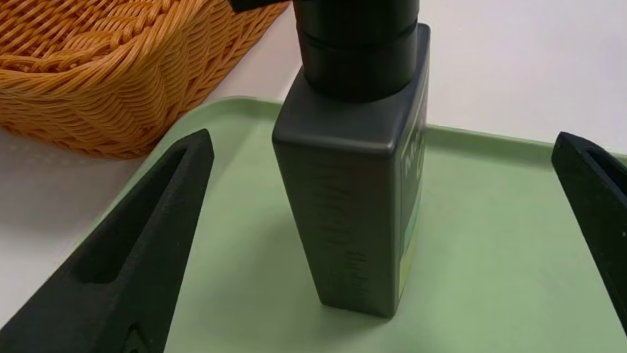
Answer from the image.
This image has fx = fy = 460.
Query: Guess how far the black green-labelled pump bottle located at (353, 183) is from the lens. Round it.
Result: Approx. 12 centimetres
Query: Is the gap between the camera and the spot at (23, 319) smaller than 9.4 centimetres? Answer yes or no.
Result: Yes
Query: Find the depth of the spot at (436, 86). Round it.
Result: Approx. 28 centimetres
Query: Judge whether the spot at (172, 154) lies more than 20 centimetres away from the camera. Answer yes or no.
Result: No
